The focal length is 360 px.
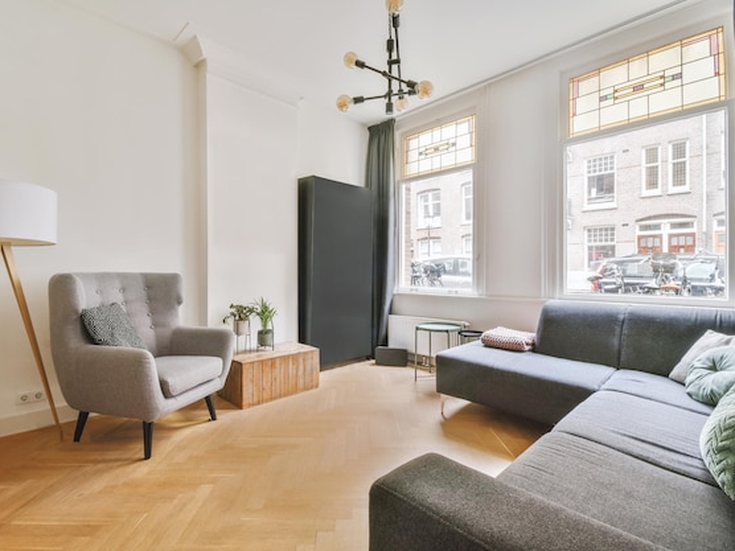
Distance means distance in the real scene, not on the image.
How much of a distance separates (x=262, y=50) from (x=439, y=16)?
1506 mm

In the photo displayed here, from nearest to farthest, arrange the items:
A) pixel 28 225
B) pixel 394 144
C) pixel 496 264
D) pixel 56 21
pixel 28 225 → pixel 56 21 → pixel 496 264 → pixel 394 144

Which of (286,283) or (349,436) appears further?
(286,283)

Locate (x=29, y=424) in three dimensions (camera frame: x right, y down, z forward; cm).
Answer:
(-225, 100, 236)

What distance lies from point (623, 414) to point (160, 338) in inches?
114

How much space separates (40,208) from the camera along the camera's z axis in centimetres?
198

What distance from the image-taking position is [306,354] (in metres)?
3.24

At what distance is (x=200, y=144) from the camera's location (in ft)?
10.4

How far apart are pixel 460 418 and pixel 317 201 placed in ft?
7.91

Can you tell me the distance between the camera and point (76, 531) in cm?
146

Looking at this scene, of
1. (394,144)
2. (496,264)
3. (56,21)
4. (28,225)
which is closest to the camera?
(28,225)

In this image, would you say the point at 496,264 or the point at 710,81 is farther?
the point at 496,264

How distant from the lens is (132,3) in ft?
8.34

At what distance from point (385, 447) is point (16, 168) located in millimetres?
3006

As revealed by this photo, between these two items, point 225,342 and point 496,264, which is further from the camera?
point 496,264

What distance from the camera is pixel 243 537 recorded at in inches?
57.1

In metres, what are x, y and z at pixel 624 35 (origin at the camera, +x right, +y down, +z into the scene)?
(2.04, -1.91, 2.93)

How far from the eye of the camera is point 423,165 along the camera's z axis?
438cm

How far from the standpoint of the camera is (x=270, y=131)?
3562mm

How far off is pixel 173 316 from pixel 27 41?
6.83 ft

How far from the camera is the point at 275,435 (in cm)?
235

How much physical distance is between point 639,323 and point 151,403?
312cm

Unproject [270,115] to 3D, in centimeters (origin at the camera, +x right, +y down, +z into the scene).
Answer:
(-97, -158, 356)
